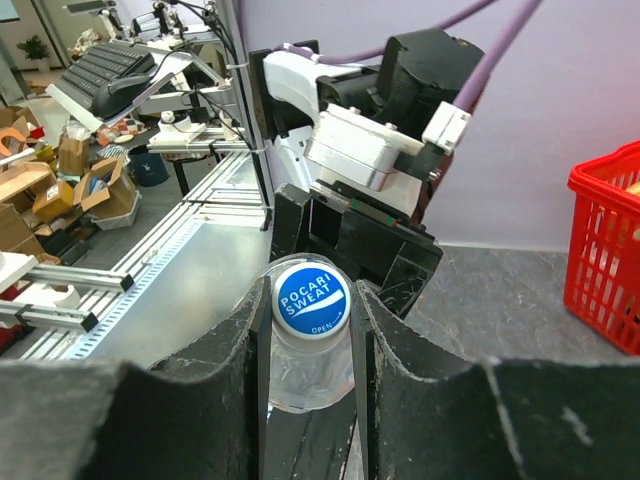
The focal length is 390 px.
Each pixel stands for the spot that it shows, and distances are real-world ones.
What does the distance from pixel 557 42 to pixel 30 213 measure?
2756mm

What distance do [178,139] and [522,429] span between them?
147.5cm

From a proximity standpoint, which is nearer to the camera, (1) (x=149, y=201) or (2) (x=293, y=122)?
(2) (x=293, y=122)

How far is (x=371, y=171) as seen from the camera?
6.91 inches

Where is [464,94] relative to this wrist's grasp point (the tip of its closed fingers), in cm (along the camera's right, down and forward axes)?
(6.8, -8.4, 2.7)

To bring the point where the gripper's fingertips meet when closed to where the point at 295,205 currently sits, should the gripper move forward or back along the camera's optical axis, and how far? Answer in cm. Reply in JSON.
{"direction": "forward", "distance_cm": 7.9}

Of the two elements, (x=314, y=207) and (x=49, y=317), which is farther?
(x=49, y=317)

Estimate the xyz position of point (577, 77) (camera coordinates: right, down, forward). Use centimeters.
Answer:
(41.3, -26.1, 61.8)

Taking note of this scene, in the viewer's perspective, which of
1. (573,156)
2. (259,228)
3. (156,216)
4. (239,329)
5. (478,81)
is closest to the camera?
(239,329)

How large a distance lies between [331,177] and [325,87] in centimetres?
13.8

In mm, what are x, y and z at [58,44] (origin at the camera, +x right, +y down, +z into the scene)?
(-3003, -2275, 4481)

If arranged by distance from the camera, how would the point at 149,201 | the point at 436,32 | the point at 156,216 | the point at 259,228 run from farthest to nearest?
the point at 149,201
the point at 156,216
the point at 259,228
the point at 436,32

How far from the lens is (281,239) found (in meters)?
0.247

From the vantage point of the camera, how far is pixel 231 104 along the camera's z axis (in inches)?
31.04

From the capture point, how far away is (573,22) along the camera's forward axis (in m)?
0.579

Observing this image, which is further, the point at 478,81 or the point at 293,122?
the point at 293,122

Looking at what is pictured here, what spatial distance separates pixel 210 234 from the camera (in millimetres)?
922

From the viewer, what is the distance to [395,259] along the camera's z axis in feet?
0.704

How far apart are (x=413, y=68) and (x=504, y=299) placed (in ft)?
1.771

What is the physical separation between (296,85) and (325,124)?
269mm

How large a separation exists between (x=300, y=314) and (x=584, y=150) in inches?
29.78

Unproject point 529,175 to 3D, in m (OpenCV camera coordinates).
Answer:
(0.396, -0.124, 0.729)

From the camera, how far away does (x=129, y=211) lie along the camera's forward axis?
8.492 feet

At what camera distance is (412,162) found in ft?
0.582

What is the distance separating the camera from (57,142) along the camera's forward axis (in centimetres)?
327.9

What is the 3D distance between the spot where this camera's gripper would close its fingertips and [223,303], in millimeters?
613

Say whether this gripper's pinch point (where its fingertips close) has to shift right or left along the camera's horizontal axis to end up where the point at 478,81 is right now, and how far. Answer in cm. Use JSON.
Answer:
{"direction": "right", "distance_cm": 7.4}
